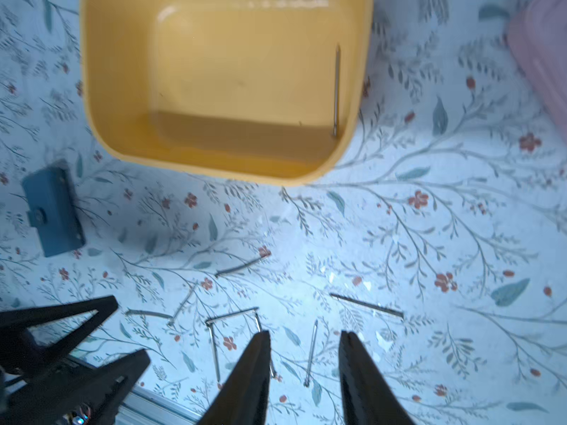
(1) Give the along-axis distance from the fingertip plane to the small blue block.
Solution: approx. 215 mm
(2) Align with the small blue block: left or right?
Solution: left
